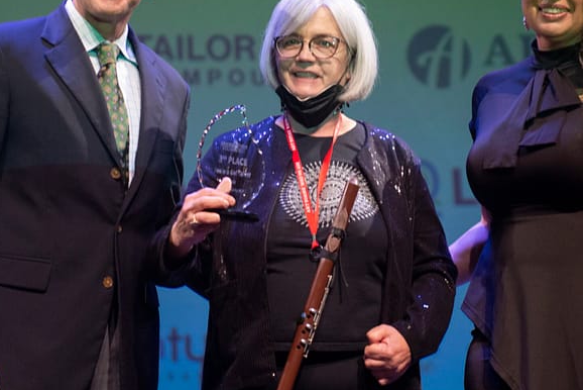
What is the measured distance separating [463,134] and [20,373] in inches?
95.9

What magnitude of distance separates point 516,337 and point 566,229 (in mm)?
248

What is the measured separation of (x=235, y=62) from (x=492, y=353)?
210 centimetres

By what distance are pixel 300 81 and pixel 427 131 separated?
5.64 ft

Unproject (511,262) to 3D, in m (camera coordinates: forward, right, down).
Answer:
(2.17, 0.47, 0.14)

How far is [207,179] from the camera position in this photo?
2392 mm

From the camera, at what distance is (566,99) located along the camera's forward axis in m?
2.15

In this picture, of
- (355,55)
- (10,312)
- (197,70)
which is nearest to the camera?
(10,312)

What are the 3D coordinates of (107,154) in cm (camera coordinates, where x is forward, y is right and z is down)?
(217, -39, -9)

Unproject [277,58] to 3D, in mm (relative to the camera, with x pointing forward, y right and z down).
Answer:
(2454, -33, -329)

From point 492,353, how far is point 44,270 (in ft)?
3.11

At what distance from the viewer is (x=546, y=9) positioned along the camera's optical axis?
2229 mm

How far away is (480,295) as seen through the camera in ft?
7.36

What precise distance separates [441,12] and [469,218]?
0.83 meters

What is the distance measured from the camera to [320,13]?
7.91ft

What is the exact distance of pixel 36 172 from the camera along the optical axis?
2137 millimetres

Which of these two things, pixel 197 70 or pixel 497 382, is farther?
pixel 197 70

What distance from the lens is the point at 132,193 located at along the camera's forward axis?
219cm

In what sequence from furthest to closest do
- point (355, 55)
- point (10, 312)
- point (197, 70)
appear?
1. point (197, 70)
2. point (355, 55)
3. point (10, 312)

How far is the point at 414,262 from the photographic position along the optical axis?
7.73 feet

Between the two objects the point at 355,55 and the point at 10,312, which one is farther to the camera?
the point at 355,55

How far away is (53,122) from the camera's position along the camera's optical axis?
215 centimetres

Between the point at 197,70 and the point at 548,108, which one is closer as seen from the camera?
the point at 548,108
